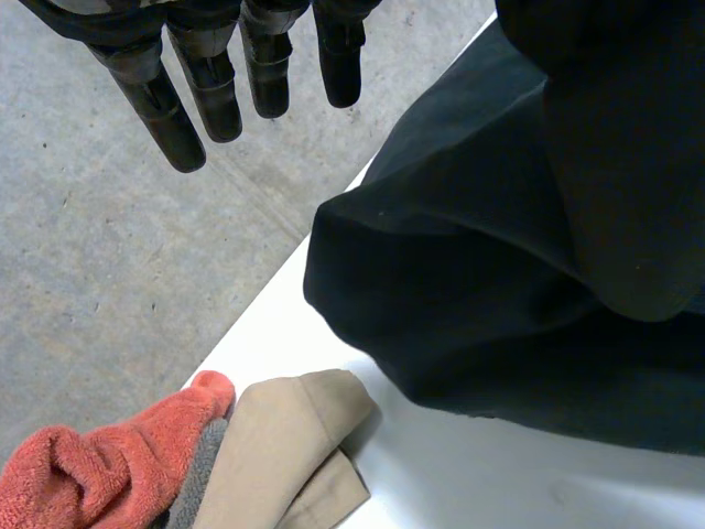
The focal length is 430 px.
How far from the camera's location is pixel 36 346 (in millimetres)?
516

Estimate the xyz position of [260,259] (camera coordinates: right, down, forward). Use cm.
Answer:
(-13.8, -1.3, 64.0)

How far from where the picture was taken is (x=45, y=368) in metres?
0.521

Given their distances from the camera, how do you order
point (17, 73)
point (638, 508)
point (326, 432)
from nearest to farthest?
point (638, 508) < point (326, 432) < point (17, 73)

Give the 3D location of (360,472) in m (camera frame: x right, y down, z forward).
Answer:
(0.004, 0.111, 0.234)

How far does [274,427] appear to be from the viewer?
0.245 metres

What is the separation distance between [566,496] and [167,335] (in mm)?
537

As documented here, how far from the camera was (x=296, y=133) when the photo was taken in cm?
65.7

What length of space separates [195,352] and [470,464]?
1.612 ft

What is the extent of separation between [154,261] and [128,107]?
0.653 feet

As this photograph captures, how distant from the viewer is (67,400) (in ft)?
1.752

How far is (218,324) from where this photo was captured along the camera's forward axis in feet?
2.020

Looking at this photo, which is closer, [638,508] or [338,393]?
[638,508]

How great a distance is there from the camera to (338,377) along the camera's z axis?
10.25 inches

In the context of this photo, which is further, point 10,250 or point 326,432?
point 10,250

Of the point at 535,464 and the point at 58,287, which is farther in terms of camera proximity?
the point at 58,287

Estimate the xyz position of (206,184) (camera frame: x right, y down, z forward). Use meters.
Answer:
(-0.204, -0.116, 0.599)

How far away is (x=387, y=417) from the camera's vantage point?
9.93 inches

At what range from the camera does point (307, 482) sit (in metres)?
0.229

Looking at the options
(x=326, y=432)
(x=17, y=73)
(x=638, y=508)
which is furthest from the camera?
(x=17, y=73)

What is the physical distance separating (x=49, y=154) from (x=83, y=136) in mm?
44

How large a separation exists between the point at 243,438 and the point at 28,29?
541 millimetres

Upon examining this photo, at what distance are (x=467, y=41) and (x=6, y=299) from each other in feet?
2.728
